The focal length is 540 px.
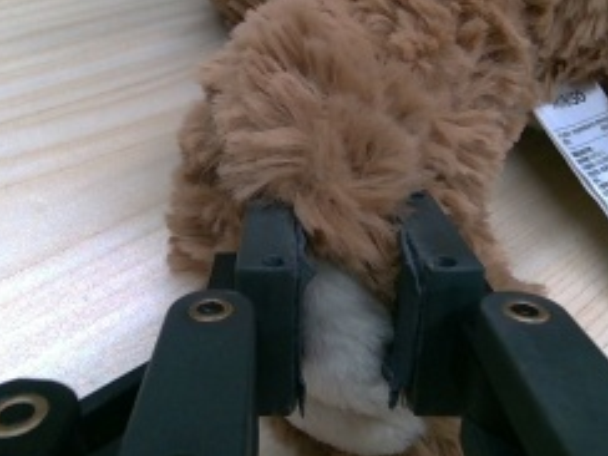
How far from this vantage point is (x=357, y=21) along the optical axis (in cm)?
9.6

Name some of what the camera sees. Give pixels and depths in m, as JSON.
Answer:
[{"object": "paw", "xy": [347, 153], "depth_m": 0.090}]

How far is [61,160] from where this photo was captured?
0.136 m

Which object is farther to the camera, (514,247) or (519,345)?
(514,247)

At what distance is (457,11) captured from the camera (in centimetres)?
10.1

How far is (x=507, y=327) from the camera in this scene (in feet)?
0.220

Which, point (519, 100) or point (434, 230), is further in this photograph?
point (519, 100)

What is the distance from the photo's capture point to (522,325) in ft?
0.221

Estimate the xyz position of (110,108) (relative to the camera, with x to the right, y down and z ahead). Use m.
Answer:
(-0.055, -0.034, 0.150)

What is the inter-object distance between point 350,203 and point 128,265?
6.1 centimetres

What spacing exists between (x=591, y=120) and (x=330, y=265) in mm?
108

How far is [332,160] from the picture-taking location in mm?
88

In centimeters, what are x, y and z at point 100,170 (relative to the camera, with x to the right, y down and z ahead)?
(-5.2, -1.5, 13.7)

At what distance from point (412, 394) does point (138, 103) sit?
0.115m

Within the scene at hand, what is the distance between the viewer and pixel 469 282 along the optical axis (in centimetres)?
7.4

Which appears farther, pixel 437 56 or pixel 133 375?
pixel 437 56

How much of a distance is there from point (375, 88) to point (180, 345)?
2.11 inches

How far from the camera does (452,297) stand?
0.075 meters
